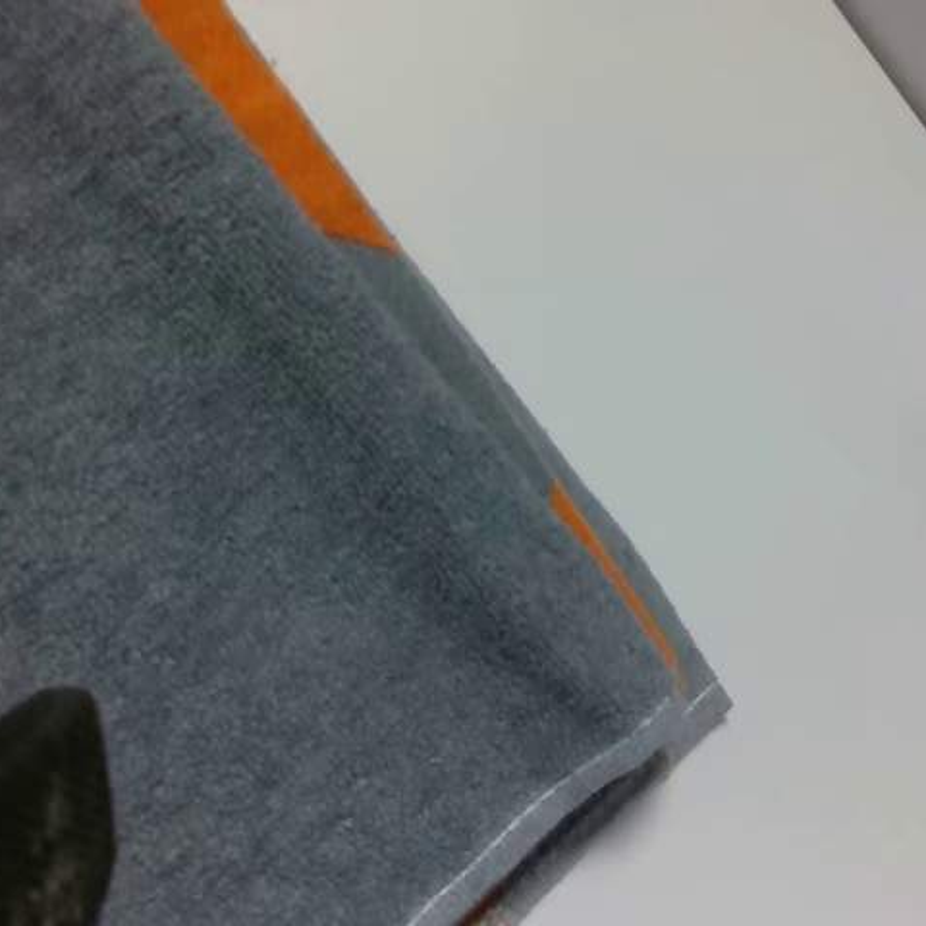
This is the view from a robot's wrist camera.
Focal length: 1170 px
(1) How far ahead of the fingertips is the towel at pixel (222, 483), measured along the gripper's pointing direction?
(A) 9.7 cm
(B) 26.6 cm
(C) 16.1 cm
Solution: (A) 9.7 cm
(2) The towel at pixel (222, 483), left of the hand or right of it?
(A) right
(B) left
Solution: (B) left
